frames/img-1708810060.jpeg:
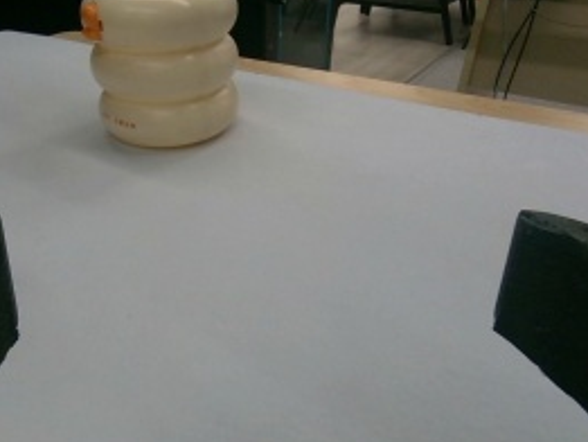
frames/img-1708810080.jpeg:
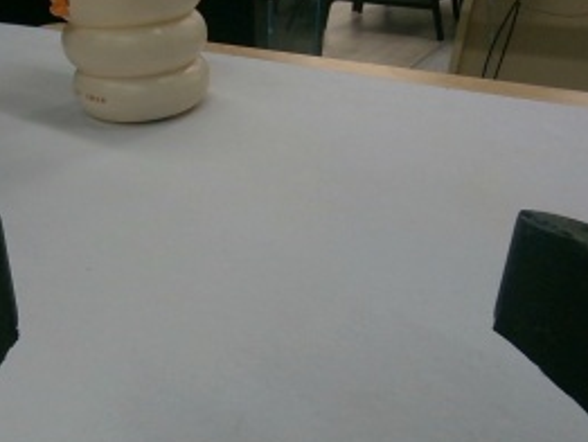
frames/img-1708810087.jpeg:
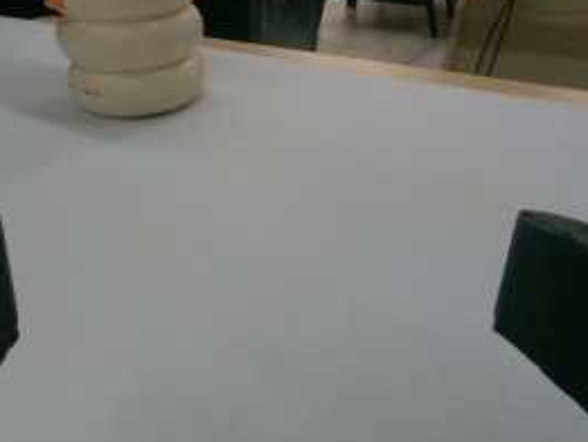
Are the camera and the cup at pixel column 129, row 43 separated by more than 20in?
No

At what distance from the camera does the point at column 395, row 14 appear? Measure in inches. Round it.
152in

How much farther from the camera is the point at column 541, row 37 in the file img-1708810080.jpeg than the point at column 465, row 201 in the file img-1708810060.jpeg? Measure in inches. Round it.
44in

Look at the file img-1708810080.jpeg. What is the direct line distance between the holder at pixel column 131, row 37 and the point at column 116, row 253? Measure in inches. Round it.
6in

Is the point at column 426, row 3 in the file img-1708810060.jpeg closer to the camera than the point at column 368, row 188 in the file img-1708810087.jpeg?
No

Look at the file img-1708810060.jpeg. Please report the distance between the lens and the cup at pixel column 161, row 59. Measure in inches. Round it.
12in

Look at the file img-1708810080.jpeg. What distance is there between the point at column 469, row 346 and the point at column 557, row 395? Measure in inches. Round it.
1in

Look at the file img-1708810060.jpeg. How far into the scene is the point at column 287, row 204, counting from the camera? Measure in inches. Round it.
11in

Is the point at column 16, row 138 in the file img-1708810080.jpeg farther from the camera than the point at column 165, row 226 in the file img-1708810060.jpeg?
Yes

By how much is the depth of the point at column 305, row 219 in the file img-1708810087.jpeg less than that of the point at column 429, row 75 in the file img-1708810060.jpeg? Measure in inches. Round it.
100in

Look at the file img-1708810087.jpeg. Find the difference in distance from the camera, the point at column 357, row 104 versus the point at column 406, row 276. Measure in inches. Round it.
6in

